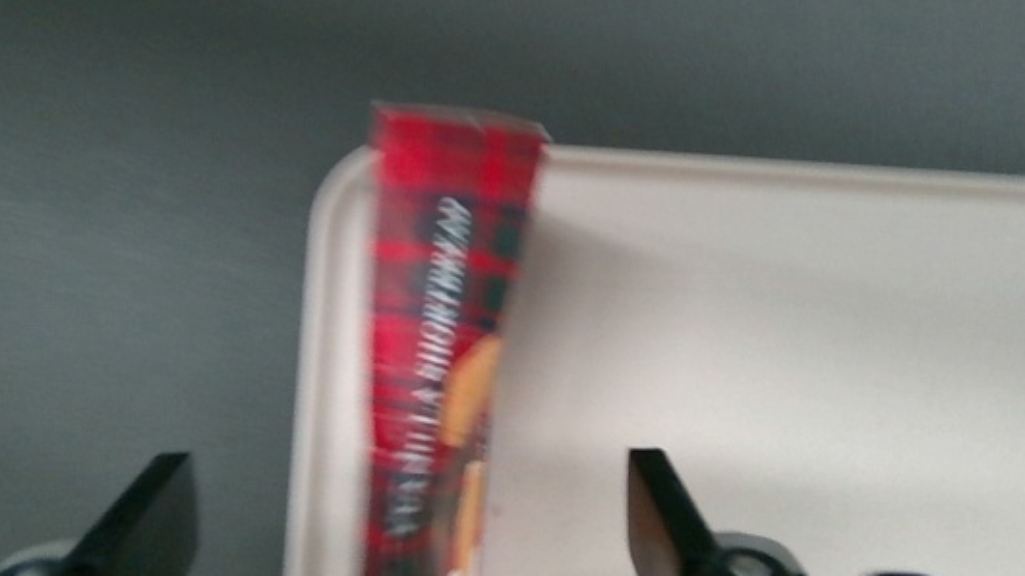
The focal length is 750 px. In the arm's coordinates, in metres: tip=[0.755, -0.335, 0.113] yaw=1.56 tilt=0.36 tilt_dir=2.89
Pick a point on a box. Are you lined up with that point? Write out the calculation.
Box: at (439, 364)
Going straight down, the gripper lands at: (403, 439)
Offset right in the image: about 0.009 m
Offset up in the image: about 0.020 m
Image right, in the arm's axes = (cos(yaw), sin(yaw)) = (cos(1.56), sin(1.56)) = (0.011, 1.000)
Image up, in the arm's axes = (-sin(yaw), cos(yaw)) = (-1.000, 0.011)
Move = offset right * image right + offset up * image up = 0.009 * (0.011, 1.000) + 0.020 * (-1.000, 0.011) = (-0.020, 0.009) m
Target = tip + move = (0.755, -0.335) + (-0.020, 0.009) = (0.735, -0.326) m
Distance to move = sqrt((-0.020)^2 + 0.009^2) = 0.022 m
Lined up (within 0.02 m)? 0.022 >= 0.02, so no
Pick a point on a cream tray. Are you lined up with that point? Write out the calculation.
Cream tray: at (786, 385)
Going straight down, the gripper lands at: (403, 439)
Offset right in the image: about 0.141 m
Offset up in the image: about 0.010 m
Image right, in the arm's axes = (cos(yaw), sin(yaw)) = (cos(1.56), sin(1.56)) = (0.011, 1.000)
Image up, in the arm's axes = (-sin(yaw), cos(yaw)) = (-1.000, 0.011)
Move = offset right * image right + offset up * image up = 0.141 * (0.011, 1.000) + 0.010 * (-1.000, 0.011) = (-0.008, 0.141) m
Target = tip + move = (0.755, -0.335) + (-0.008, 0.141) = (0.747, -0.194) m
Distance to move = sqrt((-0.008)^2 + 0.141^2) = 0.141 m
Lined up (within 0.02 m)? 0.141 >= 0.02, so no
